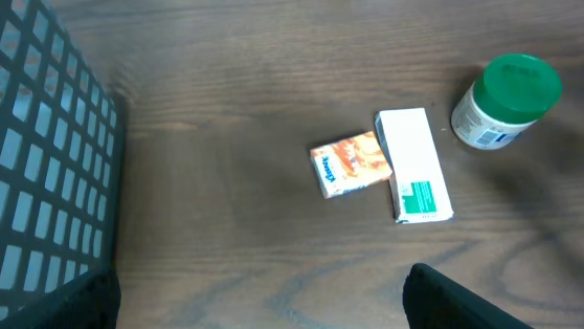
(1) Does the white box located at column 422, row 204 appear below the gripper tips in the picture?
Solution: no
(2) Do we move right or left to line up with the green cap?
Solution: right
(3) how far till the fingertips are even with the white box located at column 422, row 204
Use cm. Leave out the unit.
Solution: 21.7
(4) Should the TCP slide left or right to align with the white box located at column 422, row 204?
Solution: right
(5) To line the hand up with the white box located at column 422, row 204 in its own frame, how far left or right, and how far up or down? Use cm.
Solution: 16.2 right; 11.7 down
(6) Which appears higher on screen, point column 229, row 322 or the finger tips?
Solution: the finger tips
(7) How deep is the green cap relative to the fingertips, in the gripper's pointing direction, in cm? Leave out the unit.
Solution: 24.0
